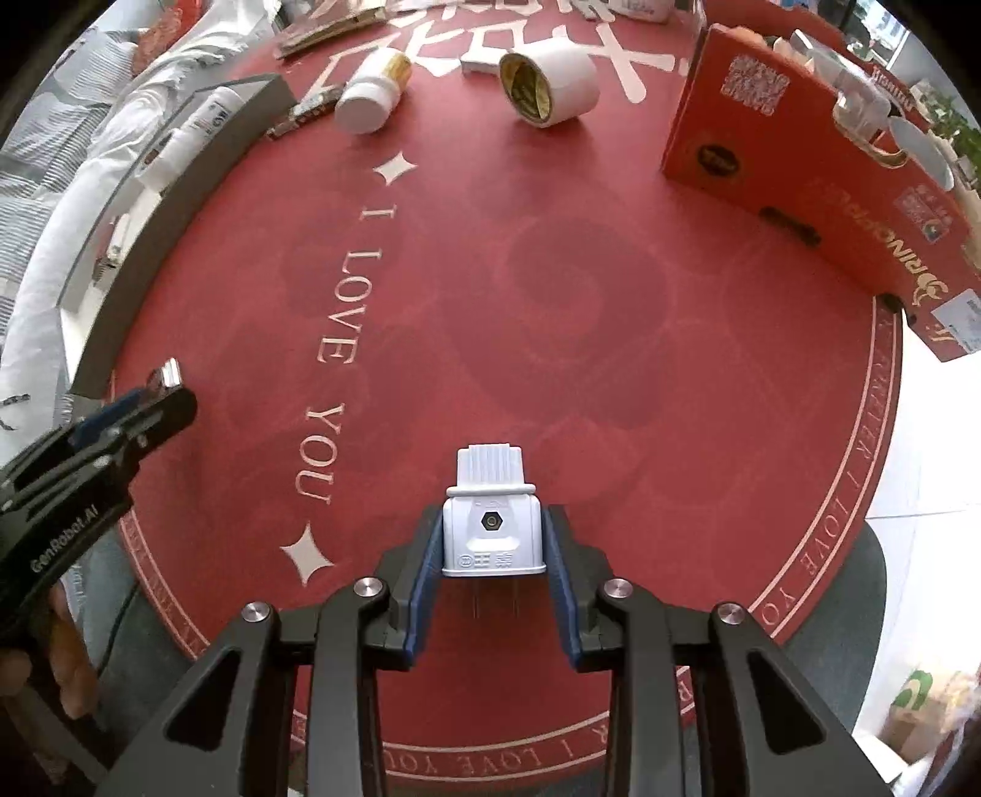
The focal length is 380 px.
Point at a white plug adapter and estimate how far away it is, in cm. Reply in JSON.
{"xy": [492, 513], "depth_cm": 10.7}
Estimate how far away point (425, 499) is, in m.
0.12
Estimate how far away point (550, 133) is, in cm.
14.2
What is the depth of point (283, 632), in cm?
6.2
